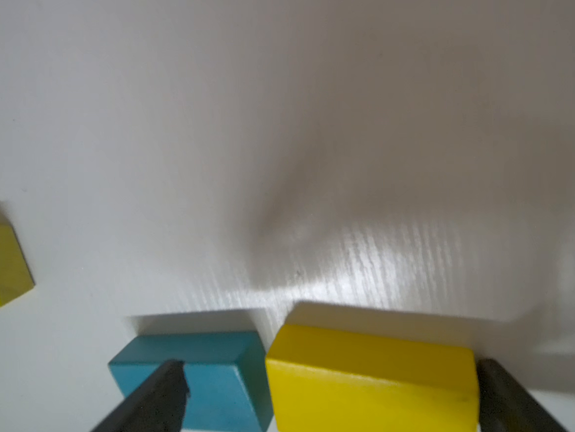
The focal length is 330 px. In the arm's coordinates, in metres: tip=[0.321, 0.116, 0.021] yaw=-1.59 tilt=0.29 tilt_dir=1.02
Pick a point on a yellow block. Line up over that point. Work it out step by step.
Yellow block: pixel (377, 395)
Where the gripper would land: (324, 385)
Offset right in the image: about 0.015 m
Offset up in the image: about 0.002 m
Image right, in the arm's axes = (cos(yaw), sin(yaw)) = (cos(-1.59), sin(-1.59)) = (-0.019, -1.000)
Image up, in the arm's axes = (-sin(yaw), cos(yaw)) = (1.000, -0.019)
Move = offset right * image right + offset up * image up = 0.015 * (-0.019, -1.000) + 0.002 * (1.000, -0.019) = (0.002, -0.015) m
New position = tip + move = (0.321, 0.116) + (0.002, -0.015) = (0.323, 0.101) m
Length of the move = sqrt(0.002^2 + (-0.015)^2) = 0.015 m
Lined up before the move (within 0.02 m)? 0.015 < 0.02, so yes
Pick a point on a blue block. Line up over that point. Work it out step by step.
Blue block: pixel (226, 375)
Where the gripper would land: (324, 385)
Offset right in the image: about -0.033 m
Offset up in the image: about -0.007 m, ignoring height (the point only appears above the landing spot because of the viewpoint)
Image right, in the arm's axes = (cos(yaw), sin(yaw)) = (cos(-1.59), sin(-1.59)) = (-0.019, -1.000)
Image up, in the arm's axes = (-sin(yaw), cos(yaw)) = (1.000, -0.019)
Move = offset right * image right + offset up * image up = -0.033 * (-0.019, -1.000) + (-0.007) * (1.000, -0.019) = (-0.006, 0.033) m
New position = tip + move = (0.321, 0.116) + (-0.006, 0.033) = (0.315, 0.149) m
Length of the move = sqrt((-0.006)^2 + 0.033^2) = 0.034 m
Lined up before the move (within 0.02 m)? 0.034 >= 0.02, so no
